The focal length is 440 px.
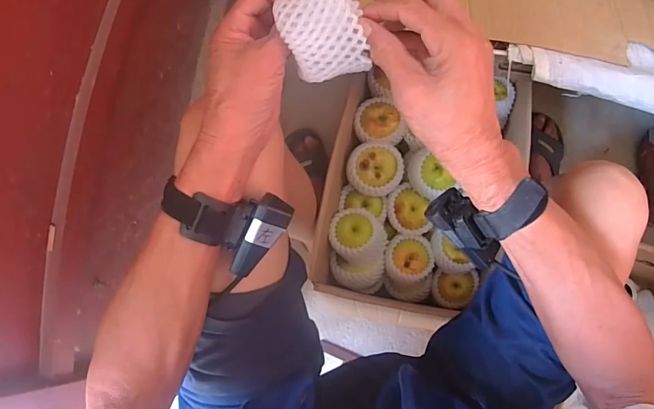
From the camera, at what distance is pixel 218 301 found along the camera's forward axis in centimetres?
37.9

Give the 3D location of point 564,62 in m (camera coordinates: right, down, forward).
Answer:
(0.274, -0.166, 0.435)

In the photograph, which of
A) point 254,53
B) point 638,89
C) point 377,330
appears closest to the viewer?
point 254,53

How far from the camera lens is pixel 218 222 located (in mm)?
322

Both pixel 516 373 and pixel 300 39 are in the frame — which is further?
pixel 516 373

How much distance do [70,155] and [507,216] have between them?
52.4 centimetres

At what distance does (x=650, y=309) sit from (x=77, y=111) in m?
1.02

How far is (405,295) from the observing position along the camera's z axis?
71.7 centimetres

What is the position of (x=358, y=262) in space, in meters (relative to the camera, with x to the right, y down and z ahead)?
(0.048, 0.087, 0.654)

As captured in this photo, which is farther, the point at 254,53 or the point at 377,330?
the point at 377,330

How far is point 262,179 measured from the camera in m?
0.38

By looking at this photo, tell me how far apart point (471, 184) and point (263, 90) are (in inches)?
6.40

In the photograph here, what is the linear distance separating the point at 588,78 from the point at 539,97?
47.1 cm

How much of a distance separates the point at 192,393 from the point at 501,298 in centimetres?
33.4

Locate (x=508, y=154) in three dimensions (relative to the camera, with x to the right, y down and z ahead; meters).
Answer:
(0.133, -0.038, 0.300)

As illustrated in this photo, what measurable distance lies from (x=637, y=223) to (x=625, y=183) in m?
0.04

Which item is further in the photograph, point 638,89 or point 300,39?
point 638,89

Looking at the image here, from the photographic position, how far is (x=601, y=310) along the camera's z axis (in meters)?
0.28

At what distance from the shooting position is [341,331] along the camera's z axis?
31.82 inches

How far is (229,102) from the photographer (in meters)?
0.30

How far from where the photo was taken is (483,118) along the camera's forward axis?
282 mm

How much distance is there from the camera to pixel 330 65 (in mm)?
305

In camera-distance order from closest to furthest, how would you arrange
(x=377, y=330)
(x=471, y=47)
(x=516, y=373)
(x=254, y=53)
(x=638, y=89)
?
1. (x=471, y=47)
2. (x=254, y=53)
3. (x=516, y=373)
4. (x=638, y=89)
5. (x=377, y=330)
